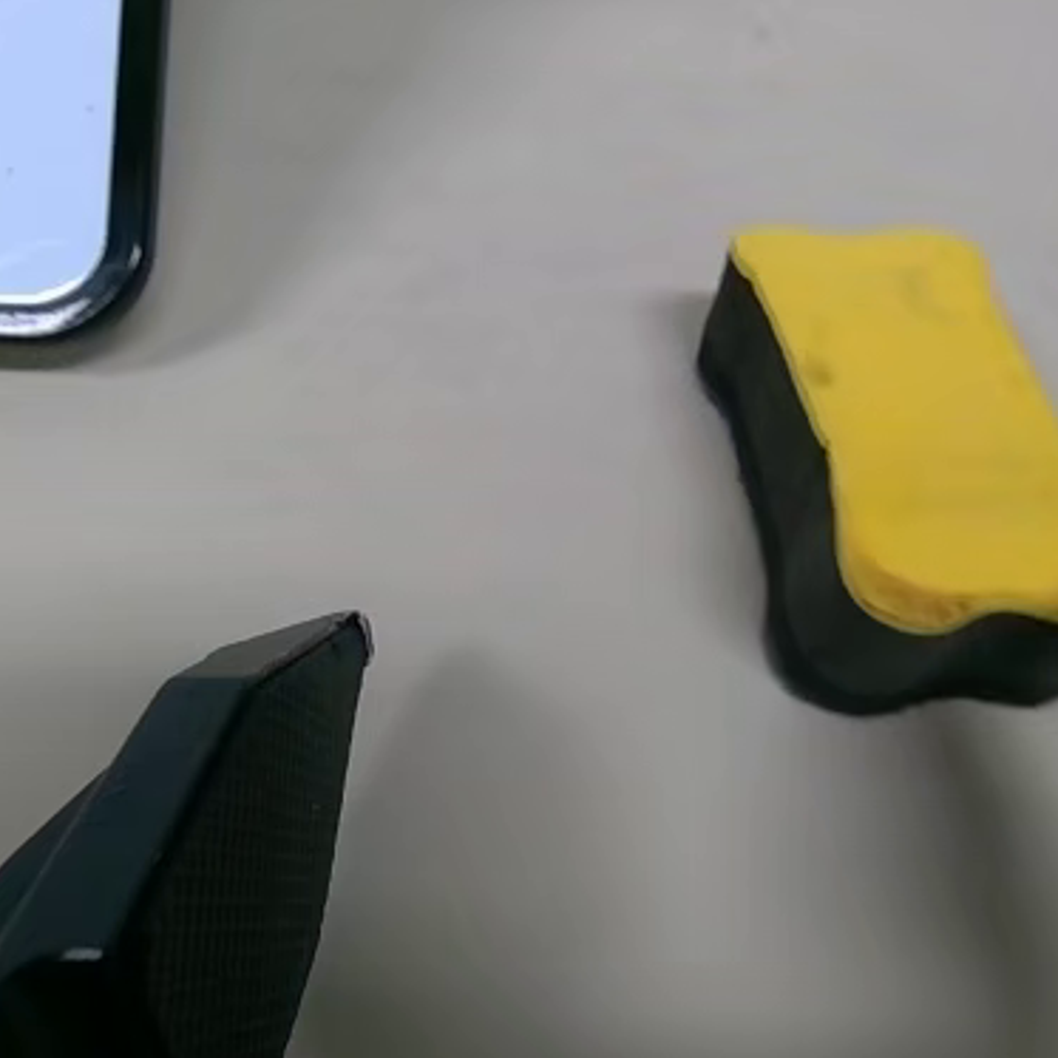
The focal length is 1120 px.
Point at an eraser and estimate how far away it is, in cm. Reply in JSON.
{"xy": [945, 540], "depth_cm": 10.8}
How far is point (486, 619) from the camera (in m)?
0.121
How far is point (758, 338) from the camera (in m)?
0.128
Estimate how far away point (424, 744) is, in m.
0.111
